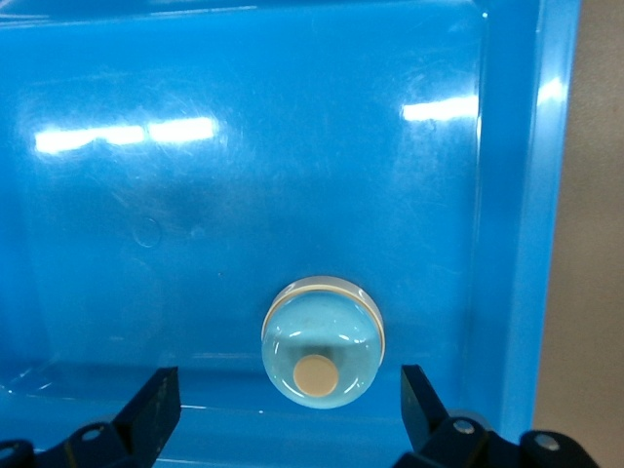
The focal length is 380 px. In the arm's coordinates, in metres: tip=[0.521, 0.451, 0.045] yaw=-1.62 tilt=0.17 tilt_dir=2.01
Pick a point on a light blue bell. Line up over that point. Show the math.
Light blue bell: pixel (322, 339)
Where the gripper would land: (290, 369)
Gap right in the picture ≈ 0.013 m
Gap up in the picture ≈ 0.012 m
Picture right, in the arm's axes = (cos(yaw), sin(yaw)) = (cos(-1.62), sin(-1.62)) = (-0.049, -0.999)
Picture up, in the arm's axes = (-sin(yaw), cos(yaw)) = (0.999, -0.049)
Move = gap right * picture right + gap up * picture up = 0.013 * (-0.049, -0.999) + 0.012 * (0.999, -0.049) = (0.011, -0.014) m
New position = tip + move = (0.521, 0.451) + (0.011, -0.014) = (0.532, 0.437) m
Length of the move = sqrt(0.011^2 + (-0.014)^2) = 0.018 m
Lined up already (within 0.02 m)? 0.018 < 0.02, so yes
